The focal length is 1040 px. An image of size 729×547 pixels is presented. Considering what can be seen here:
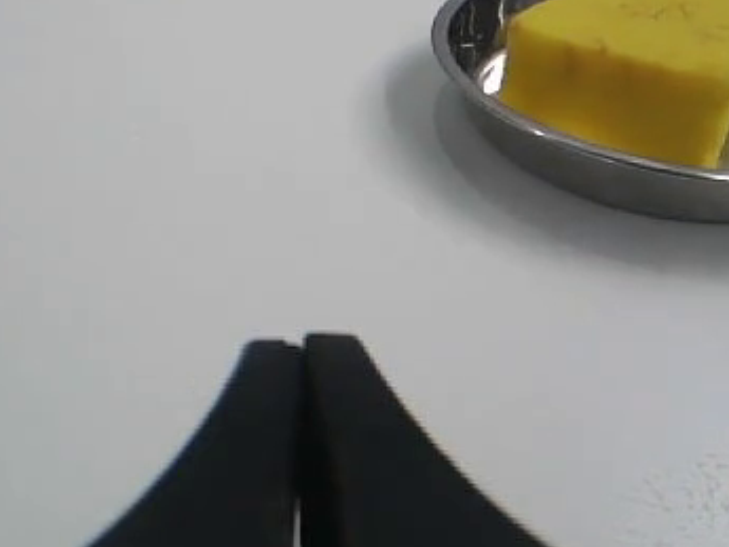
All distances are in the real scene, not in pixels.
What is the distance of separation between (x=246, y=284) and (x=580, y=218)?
0.498 feet

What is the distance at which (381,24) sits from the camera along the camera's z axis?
0.607m

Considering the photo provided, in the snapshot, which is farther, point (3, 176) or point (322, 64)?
point (322, 64)

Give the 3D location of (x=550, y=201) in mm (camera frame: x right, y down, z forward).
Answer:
(82, -32, 468)

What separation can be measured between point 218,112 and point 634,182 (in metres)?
0.201

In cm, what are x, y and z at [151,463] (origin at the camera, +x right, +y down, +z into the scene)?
(-6.8, 6.0, 33.5)

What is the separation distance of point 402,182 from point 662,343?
13.5 centimetres

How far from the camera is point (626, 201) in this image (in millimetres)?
461

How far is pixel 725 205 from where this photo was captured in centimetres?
45.0

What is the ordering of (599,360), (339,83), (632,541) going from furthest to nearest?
(339,83) → (599,360) → (632,541)

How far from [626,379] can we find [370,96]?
0.219m

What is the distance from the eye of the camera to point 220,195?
1.490 feet

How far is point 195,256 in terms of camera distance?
0.418m

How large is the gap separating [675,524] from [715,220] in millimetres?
171

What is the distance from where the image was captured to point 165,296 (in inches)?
15.64

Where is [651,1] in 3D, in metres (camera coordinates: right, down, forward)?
(0.139, -0.133, 0.508)

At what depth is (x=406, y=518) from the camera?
0.083 meters

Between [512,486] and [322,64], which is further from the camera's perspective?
[322,64]

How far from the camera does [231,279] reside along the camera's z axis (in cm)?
40.8

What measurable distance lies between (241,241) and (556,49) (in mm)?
172

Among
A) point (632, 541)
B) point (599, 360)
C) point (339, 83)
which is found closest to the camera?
point (632, 541)

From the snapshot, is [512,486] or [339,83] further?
[339,83]

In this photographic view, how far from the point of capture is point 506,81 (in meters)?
0.500
